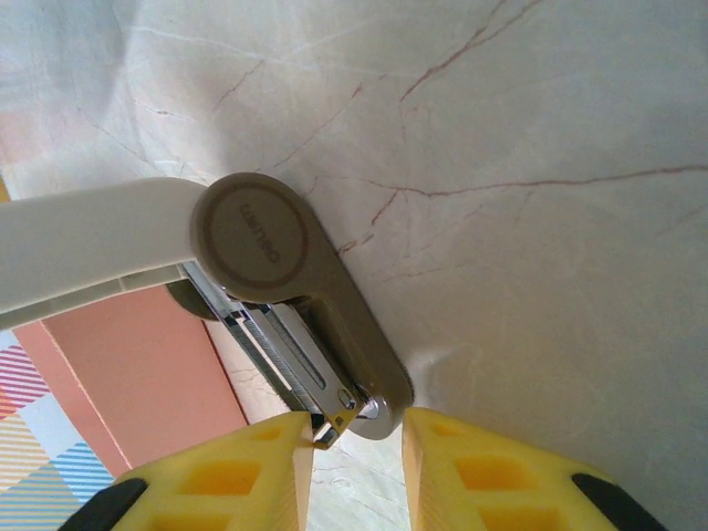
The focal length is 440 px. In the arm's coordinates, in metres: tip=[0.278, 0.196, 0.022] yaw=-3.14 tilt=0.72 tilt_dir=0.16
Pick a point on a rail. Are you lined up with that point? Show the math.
Rail: pixel (282, 354)
Where the gripper would land, going straight down: (355, 430)
Gap right in the image ≈ -0.014 m
Gap up in the image ≈ 0.017 m
Image right, in the arm's axes = (cos(yaw), sin(yaw)) = (cos(-3.14), sin(-3.14)) = (-1.000, -0.002)
Image up, in the arm's axes = (-sin(yaw), cos(yaw)) = (0.002, -1.000)
Move = gap right · image right + gap up · image up = -0.014 · (-1.000, -0.002) + 0.017 · (0.002, -1.000) = (0.014, -0.017) m
Goal = tip + move = (0.278, 0.196) + (0.014, -0.017) = (0.292, 0.179) m
Distance to move = √(0.014² + (-0.017)²) = 0.022 m
Lined up (within 0.02 m)? 0.022 ≥ 0.02, so no
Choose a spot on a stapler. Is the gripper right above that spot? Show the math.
Stapler: pixel (299, 288)
Where the gripper would land, going straight down: (355, 430)
Gap right in the image ≈ -0.014 m
Gap up in the image ≈ 0.030 m
Image right, in the arm's axes = (cos(yaw), sin(yaw)) = (cos(-3.14), sin(-3.14)) = (-1.000, -0.002)
Image up, in the arm's axes = (-sin(yaw), cos(yaw)) = (0.002, -1.000)
Move = gap right · image right + gap up · image up = -0.014 · (-1.000, -0.002) + 0.030 · (0.002, -1.000) = (0.014, -0.030) m
Goal = tip + move = (0.278, 0.196) + (0.014, -0.030) = (0.292, 0.166) m
Distance to move = √(0.014² + (-0.030)²) = 0.033 m
Lined up (within 0.02 m)? 0.033 ≥ 0.02, so no
